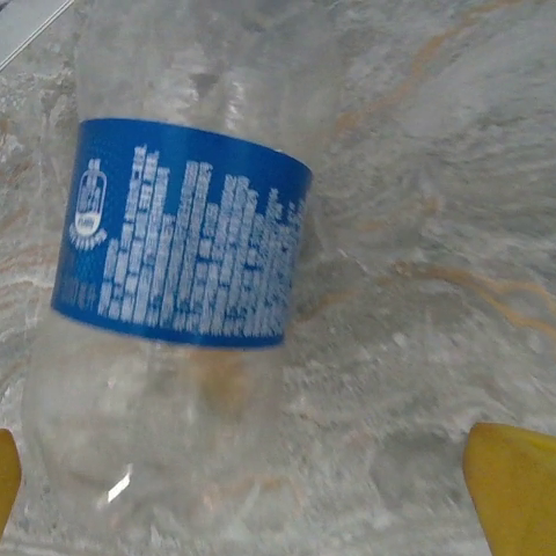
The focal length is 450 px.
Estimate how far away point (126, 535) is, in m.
0.16
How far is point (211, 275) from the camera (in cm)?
8.8
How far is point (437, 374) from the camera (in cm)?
12.3
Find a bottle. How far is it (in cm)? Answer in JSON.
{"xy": [178, 184], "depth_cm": 8.6}
